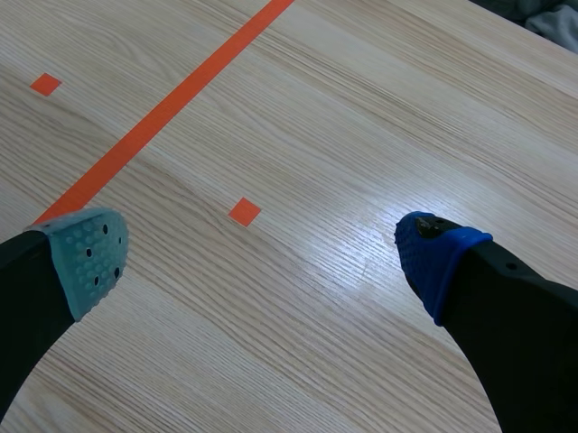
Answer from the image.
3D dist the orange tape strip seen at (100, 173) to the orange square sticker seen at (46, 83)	0.110 meters
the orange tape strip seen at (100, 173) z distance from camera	0.288 meters
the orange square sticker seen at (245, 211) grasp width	0.019 meters
